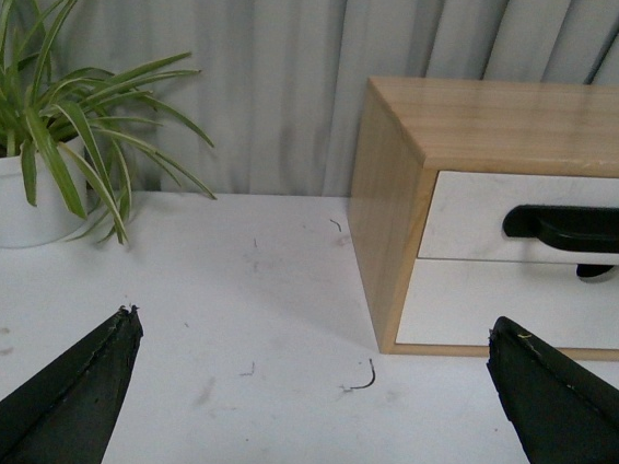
Prompt: OK, so which way does the drawer at column 471, row 203 need to be slid to line up with the gripper, left or right in this view?
Response: left

Prompt: For the gripper to line itself up with the handle, does it need to move left or right?
Response: right

